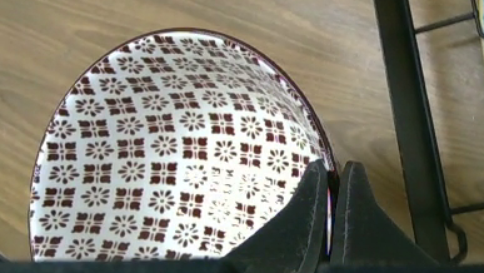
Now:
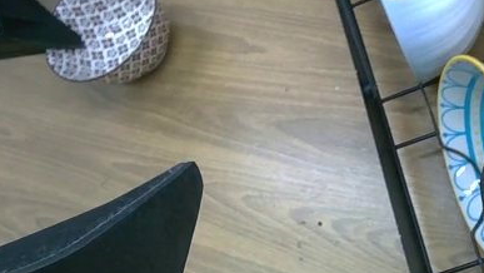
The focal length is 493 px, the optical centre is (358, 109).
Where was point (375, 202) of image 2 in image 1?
[384, 102]
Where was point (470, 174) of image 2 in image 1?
out of view
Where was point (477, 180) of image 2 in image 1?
out of view
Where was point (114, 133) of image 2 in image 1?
out of view
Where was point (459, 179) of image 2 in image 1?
out of view
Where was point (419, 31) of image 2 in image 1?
out of view
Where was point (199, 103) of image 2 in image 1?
out of view
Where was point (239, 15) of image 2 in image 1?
out of view
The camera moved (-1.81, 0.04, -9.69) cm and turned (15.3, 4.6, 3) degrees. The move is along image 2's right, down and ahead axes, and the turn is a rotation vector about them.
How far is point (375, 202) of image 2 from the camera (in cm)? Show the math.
Match in image 1: (384, 102)
Lens distortion: small
With the camera's turn undone = (384, 102) rotated by (-15.3, -4.6, -3) degrees = (347, 236)
Shift in y = 236 - 202 = 34 px
Pixels from centre = 236 - 109 = 127 px
Depth = (focal length · move down - pixels from centre · move ahead) / shift = (493 · 0.04 - 127 · (-9.69)) / 34 = (19.72 - (-1230.63)) / 34 = 1250.35 / 34 = 36.8 cm
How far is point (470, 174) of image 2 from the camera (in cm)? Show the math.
Match in image 1: out of view, so can't triangulate
Estimated depth ≈ 33.0 cm
